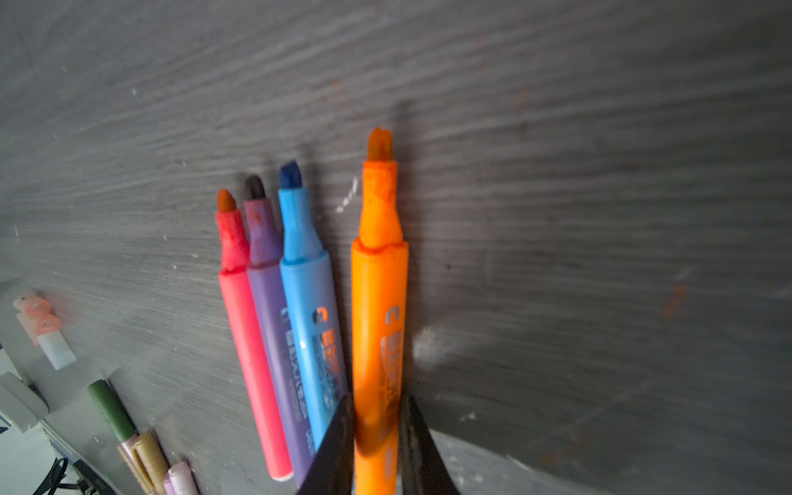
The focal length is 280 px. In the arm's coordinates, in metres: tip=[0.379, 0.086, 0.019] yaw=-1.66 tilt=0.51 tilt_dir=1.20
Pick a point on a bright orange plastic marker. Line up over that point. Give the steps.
Bright orange plastic marker: at (380, 250)
Where the gripper would land: (376, 408)
Error right in the picture ≈ 0.006 m
Error up in the picture ≈ 0.056 m
Picture right, in the arm's axes = (cos(yaw), sin(yaw)) = (cos(-1.66), sin(-1.66)) = (-0.089, -0.996)
Picture up, in the arm's axes = (-sin(yaw), cos(yaw)) = (0.996, -0.089)
Move = error right × picture right + error up × picture up = 0.006 × (-0.089, -0.996) + 0.056 × (0.996, -0.089) = (0.055, -0.011) m
Target = tip + move = (0.379, 0.086) + (0.055, -0.011) = (0.434, 0.075) m
Length of the move = √(0.055² + (-0.011)²) = 0.056 m
Lined up before the move (within 0.02 m)? 0.056 ≥ 0.02, so no
